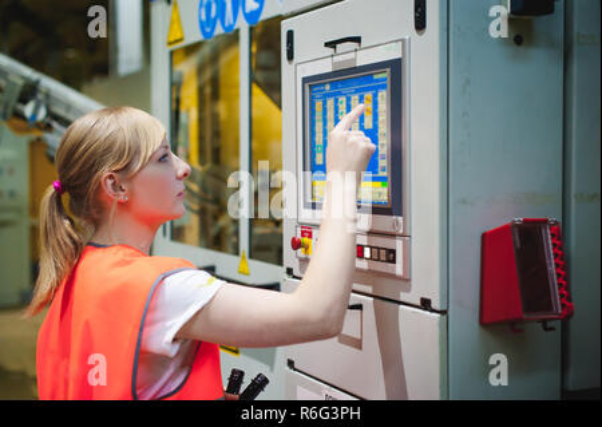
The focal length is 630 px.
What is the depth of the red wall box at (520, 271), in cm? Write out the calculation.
Endpoints: (526, 218), (526, 321)
Physical size ≈ 23.5 cm
Size in pixels = 321 - 218 = 103 px
Distance = focal length · physical size / size in pixels = 630 · 23.5 / 103 = 143.7 cm
